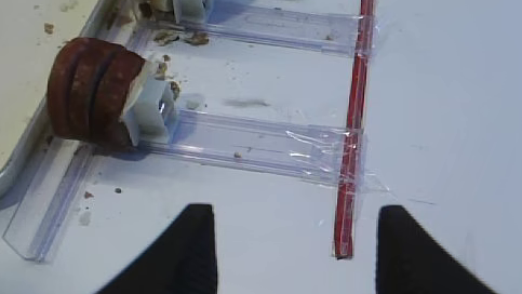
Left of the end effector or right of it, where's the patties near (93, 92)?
left
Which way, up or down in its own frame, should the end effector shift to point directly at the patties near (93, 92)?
down
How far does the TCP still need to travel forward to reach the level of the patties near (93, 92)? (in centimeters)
17.0cm
